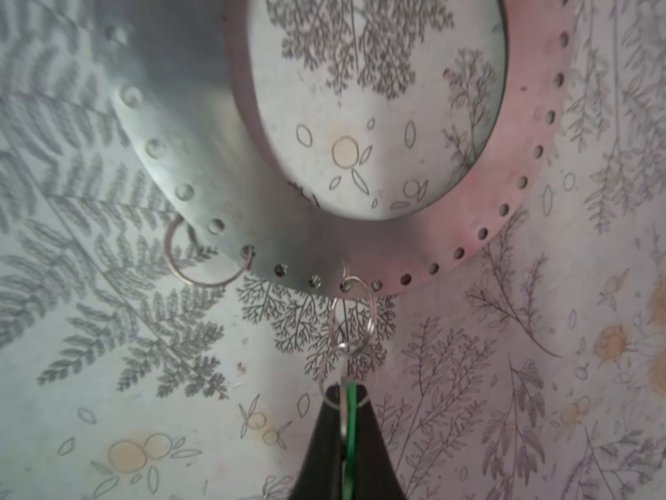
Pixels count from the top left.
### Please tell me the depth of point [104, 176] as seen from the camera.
about 8 centimetres

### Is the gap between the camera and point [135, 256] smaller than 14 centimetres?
yes

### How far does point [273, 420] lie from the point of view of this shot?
about 11 centimetres

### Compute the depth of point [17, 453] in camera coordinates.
about 10 centimetres

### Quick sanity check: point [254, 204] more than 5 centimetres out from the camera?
yes

